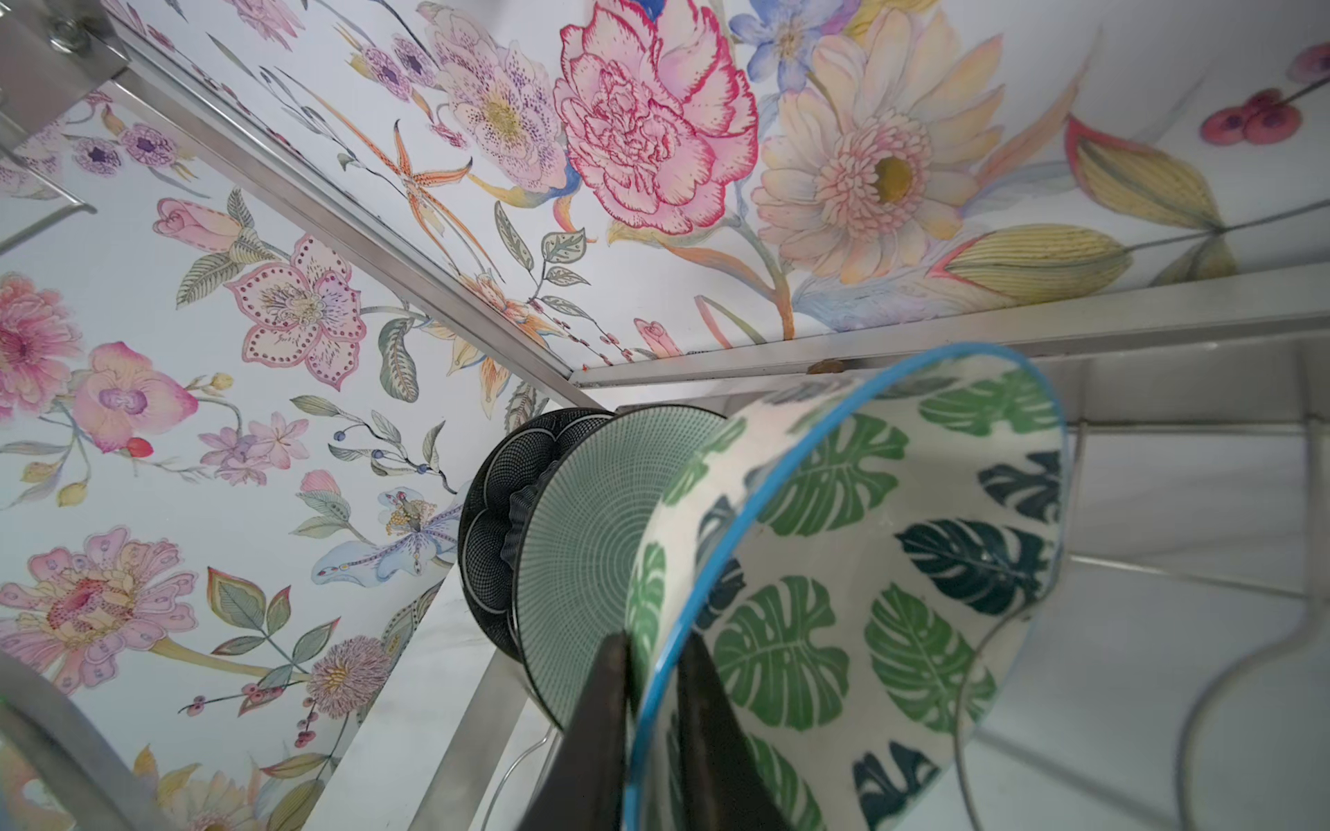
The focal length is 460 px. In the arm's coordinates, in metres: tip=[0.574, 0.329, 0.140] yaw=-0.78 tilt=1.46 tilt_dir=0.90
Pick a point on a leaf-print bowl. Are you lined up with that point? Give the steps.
Leaf-print bowl: pixel (852, 534)
Where the gripper would land if lowered vertically: (830, 758)
Error right in the picture ≈ 0.032 m
Error up in the picture ≈ 0.046 m
Picture right, in the arm's axes = (cos(yaw), sin(yaw)) = (cos(-0.78), sin(-0.78)) = (0.711, -0.703)
Picture up, in the arm's axes = (-sin(yaw), cos(yaw)) = (0.703, 0.711)
Move = error right · picture right + error up · picture up = 0.032 · (0.711, -0.703) + 0.046 · (0.703, 0.711) = (0.055, 0.010) m
Target = tip + move = (0.574, 0.329) + (0.055, 0.010) = (0.629, 0.339) m
Length of the move = √(0.055² + 0.010²) = 0.056 m
Lined up (within 0.02 m)? 0.056 ≥ 0.02, so no
